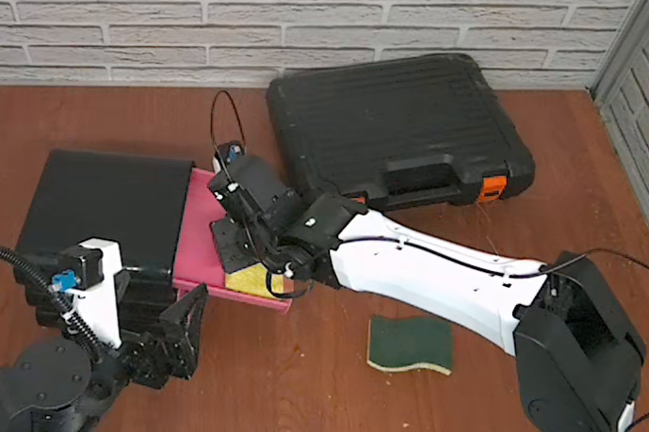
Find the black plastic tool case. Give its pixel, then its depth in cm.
(414, 130), 107.6 cm
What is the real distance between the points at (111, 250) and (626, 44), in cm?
99.1
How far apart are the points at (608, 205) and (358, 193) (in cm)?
41.6
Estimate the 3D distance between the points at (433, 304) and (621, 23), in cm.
85.5
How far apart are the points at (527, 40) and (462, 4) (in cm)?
15.5
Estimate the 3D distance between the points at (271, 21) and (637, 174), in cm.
68.6
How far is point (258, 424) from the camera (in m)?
0.867
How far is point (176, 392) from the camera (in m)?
0.893
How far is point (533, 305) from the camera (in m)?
0.508
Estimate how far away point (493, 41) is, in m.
1.207
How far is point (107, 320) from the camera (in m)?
0.595
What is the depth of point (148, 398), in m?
0.883
